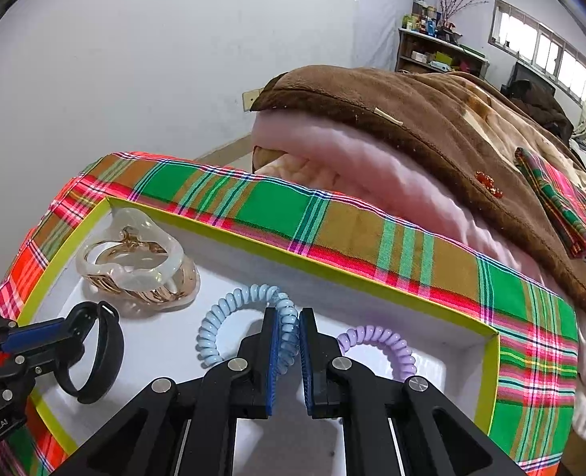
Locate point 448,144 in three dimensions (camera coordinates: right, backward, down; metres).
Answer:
(0.219, -0.282, -0.135)

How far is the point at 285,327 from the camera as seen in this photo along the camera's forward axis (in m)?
0.12

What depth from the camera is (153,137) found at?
2.478 feet

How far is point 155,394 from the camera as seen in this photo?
0.182 ft

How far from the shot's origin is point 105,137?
0.60 meters

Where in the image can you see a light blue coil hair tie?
(224, 322)

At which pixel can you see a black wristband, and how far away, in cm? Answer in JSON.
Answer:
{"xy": [99, 354], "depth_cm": 9.1}

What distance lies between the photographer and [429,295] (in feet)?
0.45

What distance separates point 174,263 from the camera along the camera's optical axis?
0.11m

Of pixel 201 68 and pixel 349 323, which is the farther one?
pixel 201 68

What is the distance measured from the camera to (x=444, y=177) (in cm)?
25.1

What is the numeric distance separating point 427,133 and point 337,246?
241 millimetres

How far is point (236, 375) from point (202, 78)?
3.256ft

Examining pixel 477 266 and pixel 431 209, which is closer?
pixel 477 266

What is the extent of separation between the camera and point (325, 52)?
1.06 meters

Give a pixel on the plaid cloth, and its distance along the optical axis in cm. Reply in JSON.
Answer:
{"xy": [409, 250], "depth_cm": 15.8}

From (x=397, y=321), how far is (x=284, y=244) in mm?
85

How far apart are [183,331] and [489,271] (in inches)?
8.64

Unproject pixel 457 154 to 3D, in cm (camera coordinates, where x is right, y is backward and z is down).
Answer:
(23.2, -28.0, -12.1)

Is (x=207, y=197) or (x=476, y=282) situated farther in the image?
(x=207, y=197)

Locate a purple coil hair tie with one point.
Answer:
[385, 342]
